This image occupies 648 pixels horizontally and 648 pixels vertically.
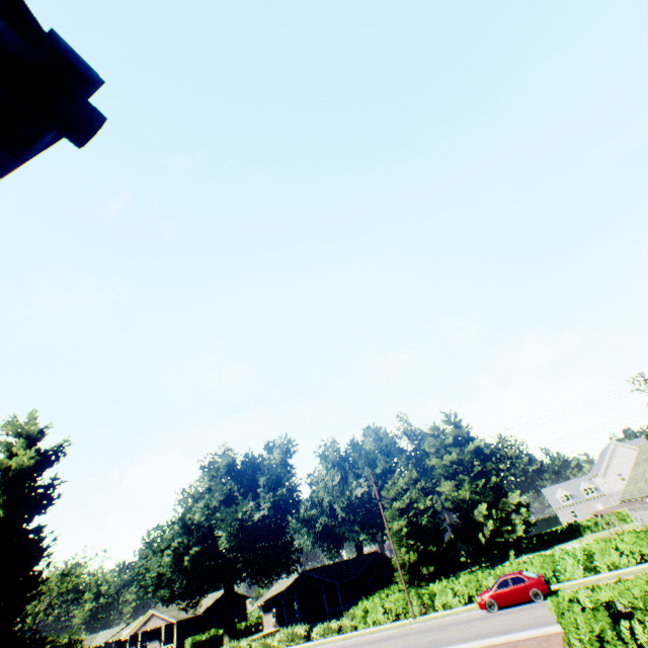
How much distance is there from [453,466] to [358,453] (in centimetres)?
1737

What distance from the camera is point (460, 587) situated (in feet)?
87.6

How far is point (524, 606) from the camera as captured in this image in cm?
2097

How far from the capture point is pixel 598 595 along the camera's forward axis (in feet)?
39.2

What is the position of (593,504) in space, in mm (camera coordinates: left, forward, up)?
(-57204, 68688, -38315)

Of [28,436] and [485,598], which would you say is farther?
[485,598]

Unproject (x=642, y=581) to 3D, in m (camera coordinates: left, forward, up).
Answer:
(-11.49, 11.70, -9.30)

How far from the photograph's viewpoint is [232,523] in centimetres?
3641

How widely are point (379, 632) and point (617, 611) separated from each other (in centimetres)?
2042

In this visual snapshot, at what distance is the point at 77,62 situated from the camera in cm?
169

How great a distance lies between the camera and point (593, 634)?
11.5 metres

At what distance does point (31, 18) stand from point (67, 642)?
269 feet

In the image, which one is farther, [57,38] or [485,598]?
[485,598]

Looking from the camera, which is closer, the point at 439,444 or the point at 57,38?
the point at 57,38

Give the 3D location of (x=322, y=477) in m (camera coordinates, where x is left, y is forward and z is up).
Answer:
(0.33, 69.75, -33.02)

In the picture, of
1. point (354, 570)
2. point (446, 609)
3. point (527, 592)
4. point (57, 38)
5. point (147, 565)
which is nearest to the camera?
point (57, 38)

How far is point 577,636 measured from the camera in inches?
459

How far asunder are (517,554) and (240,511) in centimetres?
4789

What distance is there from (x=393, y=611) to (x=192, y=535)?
2580cm

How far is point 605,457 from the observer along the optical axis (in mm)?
63375

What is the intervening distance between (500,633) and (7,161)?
25.9 m

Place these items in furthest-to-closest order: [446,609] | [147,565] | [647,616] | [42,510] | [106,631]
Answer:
[106,631]
[147,565]
[446,609]
[42,510]
[647,616]

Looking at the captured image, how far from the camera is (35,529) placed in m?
18.4
